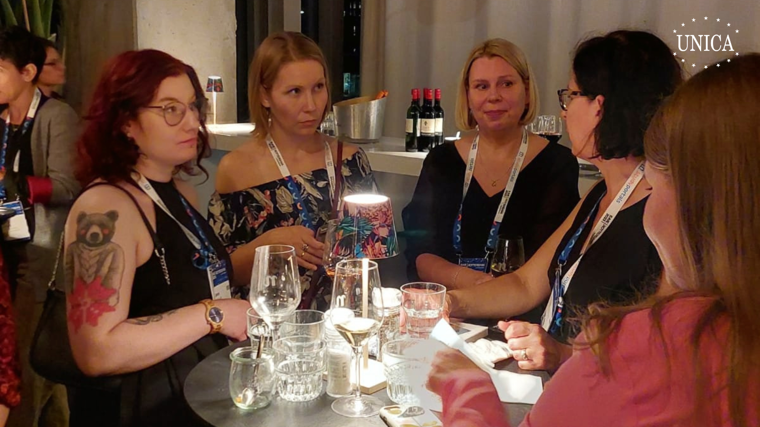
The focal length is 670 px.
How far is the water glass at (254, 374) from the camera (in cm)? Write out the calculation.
Edge pixels: (250, 346), (250, 410)
Actual size ~ 12.5 cm
Size in the image = 410 - 346 = 64 px
Distance from the camera = focal length * actual size / size in the image = 670 * 12.5 / 64 = 130.9 cm
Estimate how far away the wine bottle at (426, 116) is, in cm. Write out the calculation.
Edge pixels: (426, 88), (425, 152)
Actual size ~ 32.3 cm
Size in the image = sqrt((426 - 425)**2 + (152 - 88)**2) = 64 px
Distance from the camera = focal length * actual size / size in the image = 670 * 32.3 / 64 = 338.1 cm
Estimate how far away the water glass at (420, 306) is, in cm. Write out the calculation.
Edge pixels: (423, 282), (423, 338)
Actual size ~ 13.0 cm
Size in the image = 338 - 282 = 56 px
Distance from the camera = focal length * actual size / size in the image = 670 * 13.0 / 56 = 155.5 cm
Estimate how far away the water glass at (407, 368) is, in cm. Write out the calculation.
Edge pixels: (404, 337), (409, 405)
Actual size ~ 13.4 cm
Size in the image = sqrt((409 - 404)**2 + (405 - 337)**2) = 68 px
Distance from the camera = focal length * actual size / size in the image = 670 * 13.4 / 68 = 132.0 cm
